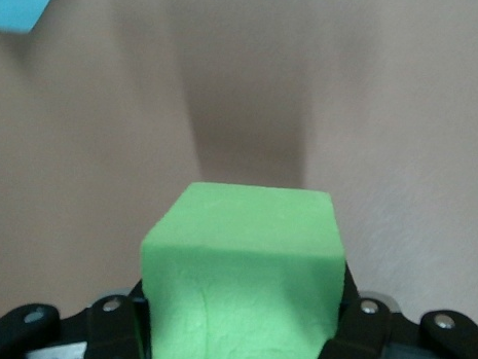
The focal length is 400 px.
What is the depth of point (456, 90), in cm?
21.5
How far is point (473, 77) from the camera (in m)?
0.213
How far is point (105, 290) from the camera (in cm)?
26.8
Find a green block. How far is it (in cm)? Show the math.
Location: (244, 262)
Opposite edges: (143, 278), (342, 278)
Size in pixels = 342 - 143 = 199 px
Actual size ≈ 5.9 cm
Distance from the camera = focal length · actual size / size in pixels = 400 · 5.9 / 199 = 11.9 cm
